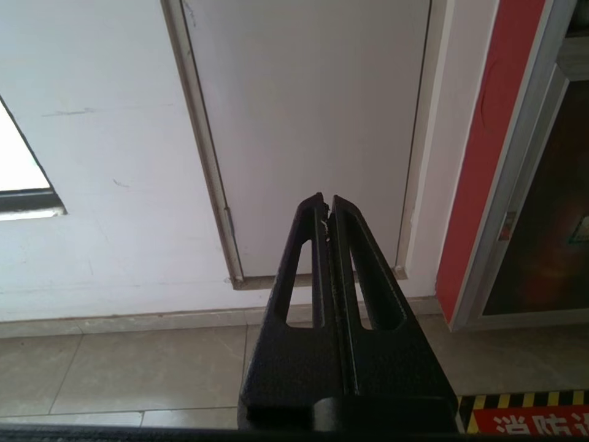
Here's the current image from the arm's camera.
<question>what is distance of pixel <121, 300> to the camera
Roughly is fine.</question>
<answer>roughly 5 ft</answer>
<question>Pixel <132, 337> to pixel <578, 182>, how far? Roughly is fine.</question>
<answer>roughly 5 ft</answer>
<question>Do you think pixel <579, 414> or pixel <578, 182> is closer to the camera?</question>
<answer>pixel <578, 182></answer>
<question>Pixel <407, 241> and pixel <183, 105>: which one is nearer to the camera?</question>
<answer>pixel <183, 105></answer>
